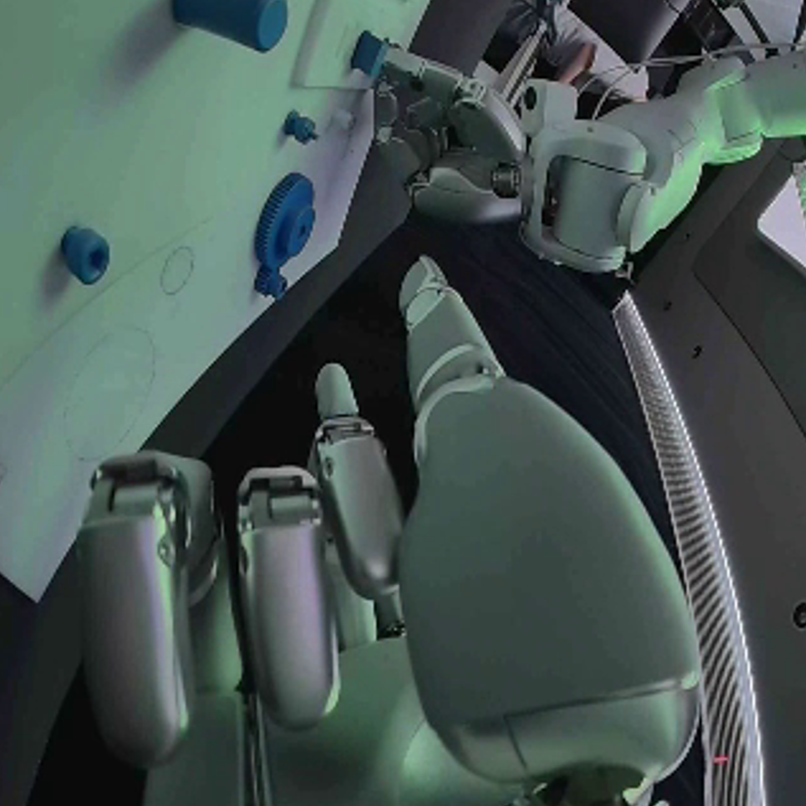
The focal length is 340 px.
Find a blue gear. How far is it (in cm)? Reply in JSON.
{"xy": [288, 217], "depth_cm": 21.3}
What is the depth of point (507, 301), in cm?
140.4
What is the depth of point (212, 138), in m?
0.120
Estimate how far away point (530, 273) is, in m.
1.707
